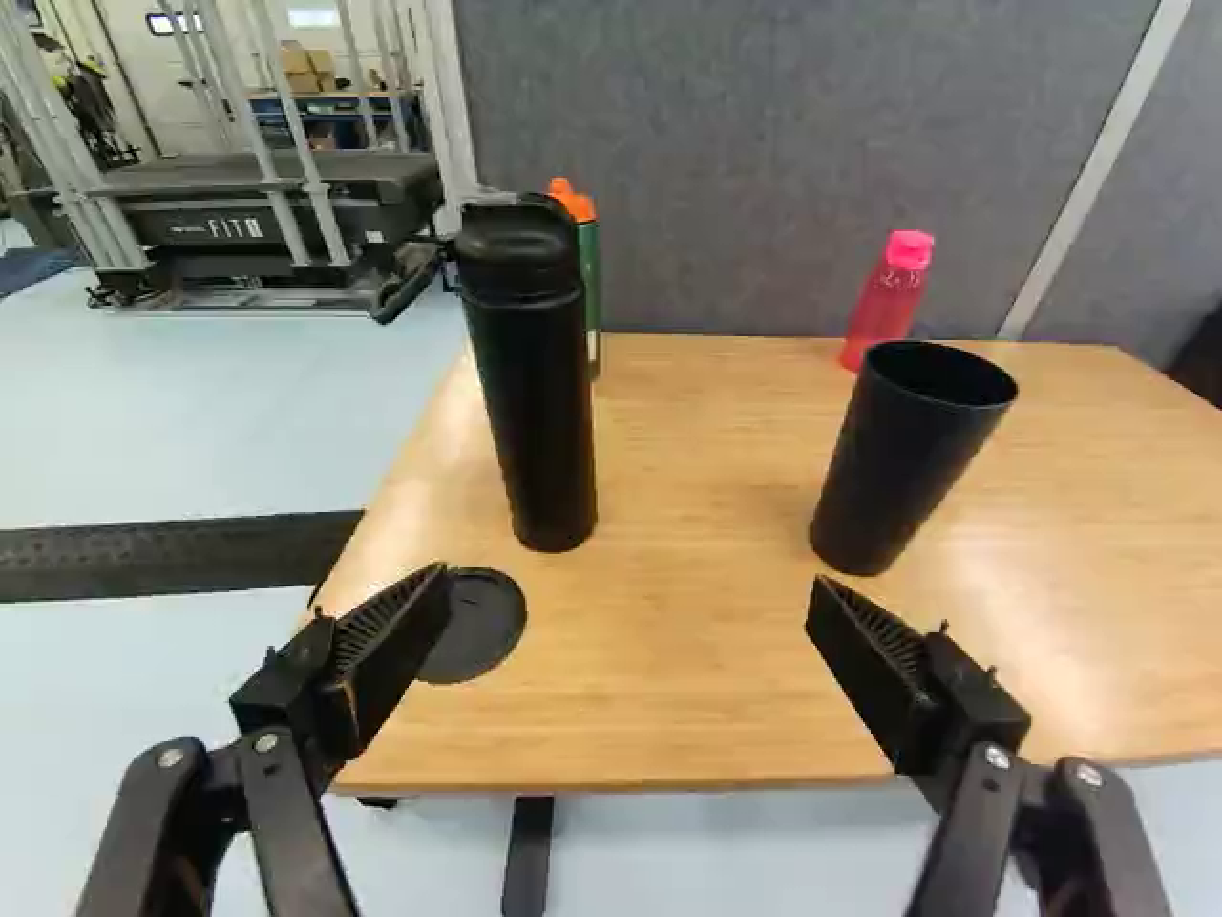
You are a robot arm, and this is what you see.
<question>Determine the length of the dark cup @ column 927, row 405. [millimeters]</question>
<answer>Approximately 175 mm.</answer>
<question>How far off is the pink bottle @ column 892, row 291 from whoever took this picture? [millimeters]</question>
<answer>Approximately 549 mm.</answer>
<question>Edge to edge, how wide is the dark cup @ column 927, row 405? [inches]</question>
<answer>Approximately 3.1 in.</answer>
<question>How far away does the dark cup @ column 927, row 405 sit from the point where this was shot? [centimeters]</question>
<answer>Approximately 25.9 cm.</answer>
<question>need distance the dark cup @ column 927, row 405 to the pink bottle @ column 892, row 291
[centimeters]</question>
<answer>Approximately 37.5 cm.</answer>
